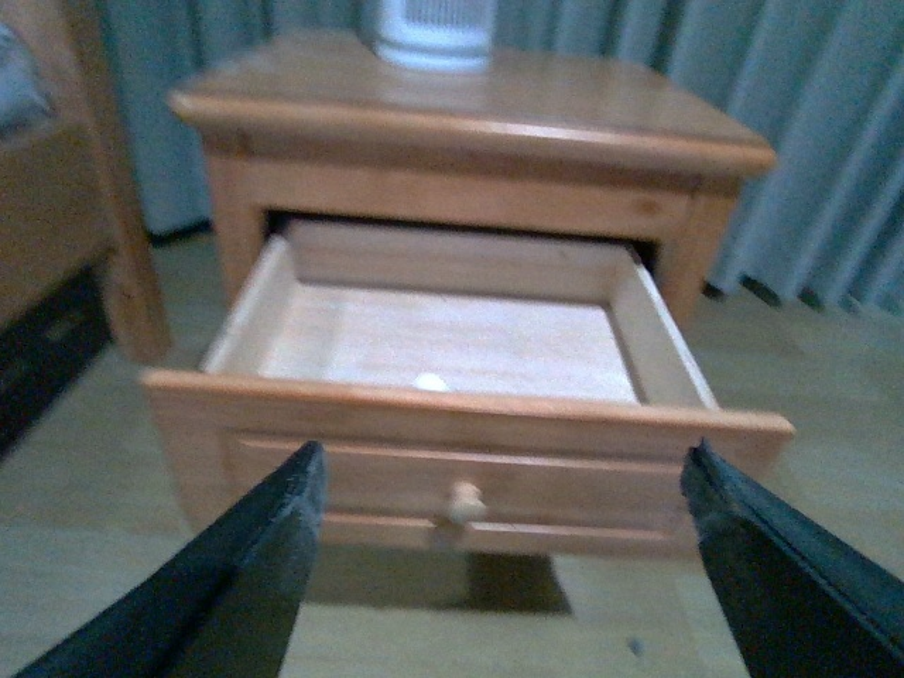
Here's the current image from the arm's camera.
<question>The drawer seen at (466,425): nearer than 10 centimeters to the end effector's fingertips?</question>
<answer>no</answer>
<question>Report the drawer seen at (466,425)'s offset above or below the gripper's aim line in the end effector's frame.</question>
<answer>down: 11.3 centimeters</answer>
